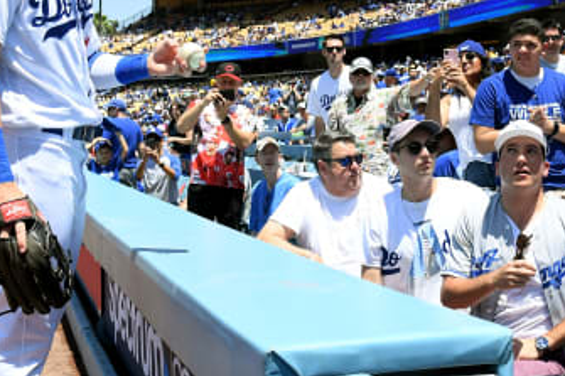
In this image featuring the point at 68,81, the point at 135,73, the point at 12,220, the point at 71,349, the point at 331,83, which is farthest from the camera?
the point at 331,83

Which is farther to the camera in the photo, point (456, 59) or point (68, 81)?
point (456, 59)

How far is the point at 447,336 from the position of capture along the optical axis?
1.52 metres

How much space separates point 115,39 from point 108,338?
53.6m

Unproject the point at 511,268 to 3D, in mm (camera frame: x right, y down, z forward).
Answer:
(806, 283, 2964)

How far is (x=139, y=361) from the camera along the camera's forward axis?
3184 mm

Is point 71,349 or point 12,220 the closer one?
point 12,220

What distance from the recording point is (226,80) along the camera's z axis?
528 centimetres

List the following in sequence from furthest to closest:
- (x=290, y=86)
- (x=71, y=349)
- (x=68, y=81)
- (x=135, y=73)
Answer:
1. (x=290, y=86)
2. (x=71, y=349)
3. (x=135, y=73)
4. (x=68, y=81)

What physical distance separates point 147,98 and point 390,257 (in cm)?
4368

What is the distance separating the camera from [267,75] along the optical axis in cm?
4555

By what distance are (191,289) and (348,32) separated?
41.2 meters

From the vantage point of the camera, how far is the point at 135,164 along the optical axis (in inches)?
362

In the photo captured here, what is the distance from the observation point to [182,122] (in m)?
5.43

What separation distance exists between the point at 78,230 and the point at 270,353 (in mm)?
1230

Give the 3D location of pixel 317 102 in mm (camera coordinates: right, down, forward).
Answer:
(305, -754, 7048)

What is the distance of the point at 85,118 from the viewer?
7.98 ft

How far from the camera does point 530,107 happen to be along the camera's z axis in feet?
15.6

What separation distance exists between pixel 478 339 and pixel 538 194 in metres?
1.91

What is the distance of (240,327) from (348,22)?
145ft

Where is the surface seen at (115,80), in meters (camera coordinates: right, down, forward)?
(-0.62, -0.40, 2.94)

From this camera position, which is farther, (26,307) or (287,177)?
(287,177)

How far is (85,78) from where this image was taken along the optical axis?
2.54 meters
